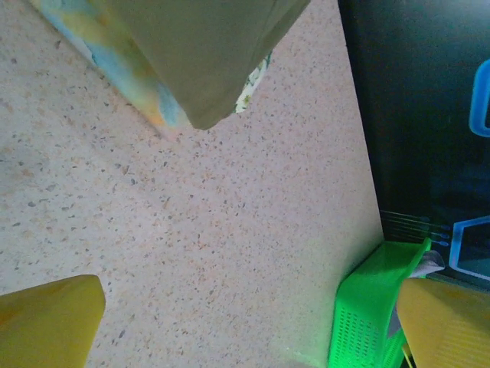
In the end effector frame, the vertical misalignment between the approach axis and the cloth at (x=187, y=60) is 0.062 meters up.
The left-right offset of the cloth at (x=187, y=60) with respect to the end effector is 0.026 meters left.
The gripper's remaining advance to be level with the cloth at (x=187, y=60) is 0.065 meters.
